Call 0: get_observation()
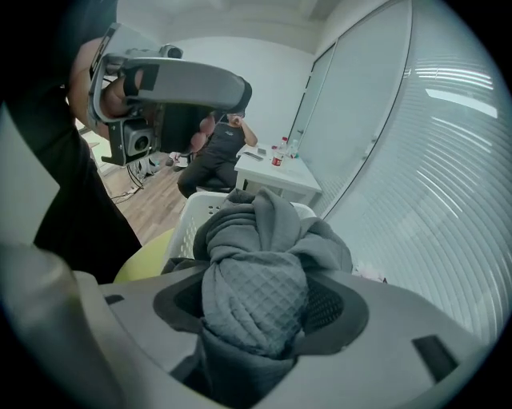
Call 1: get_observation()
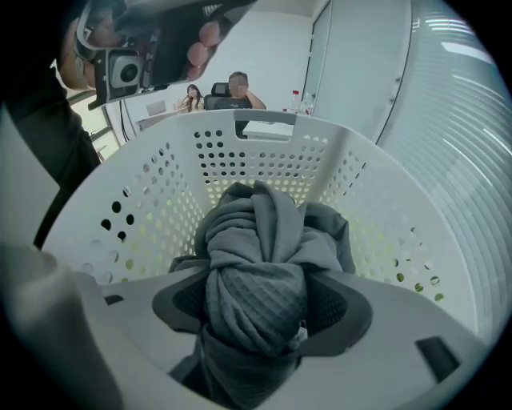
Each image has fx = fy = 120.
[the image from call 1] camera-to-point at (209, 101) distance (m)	1.0
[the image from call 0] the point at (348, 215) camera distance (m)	0.5
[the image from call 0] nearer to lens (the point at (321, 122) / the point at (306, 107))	point at (321, 122)
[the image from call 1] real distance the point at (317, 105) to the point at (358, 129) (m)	0.8
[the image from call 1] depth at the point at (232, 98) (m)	1.0
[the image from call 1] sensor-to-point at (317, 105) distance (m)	1.0
